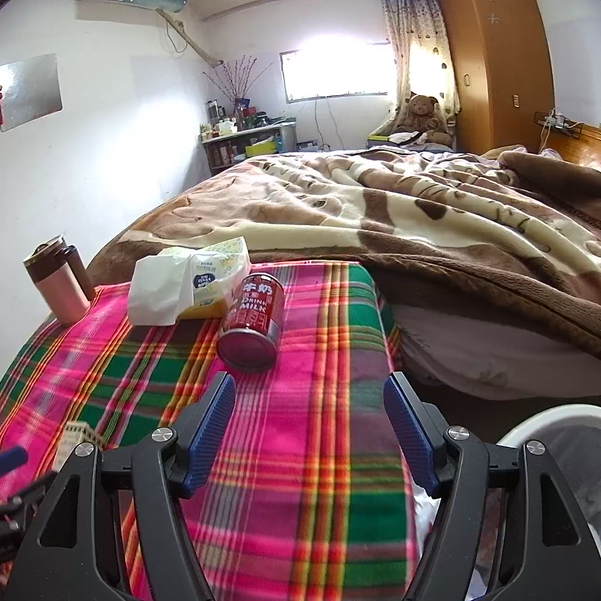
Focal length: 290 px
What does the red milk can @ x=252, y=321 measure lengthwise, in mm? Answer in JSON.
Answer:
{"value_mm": 94}
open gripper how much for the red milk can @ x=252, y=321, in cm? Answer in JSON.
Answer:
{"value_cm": 5}
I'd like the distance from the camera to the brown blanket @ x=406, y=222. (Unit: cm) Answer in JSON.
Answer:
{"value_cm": 57}
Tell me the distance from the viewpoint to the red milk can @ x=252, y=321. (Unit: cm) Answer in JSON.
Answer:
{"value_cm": 22}
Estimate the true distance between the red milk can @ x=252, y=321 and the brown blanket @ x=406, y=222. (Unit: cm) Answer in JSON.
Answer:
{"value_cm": 48}
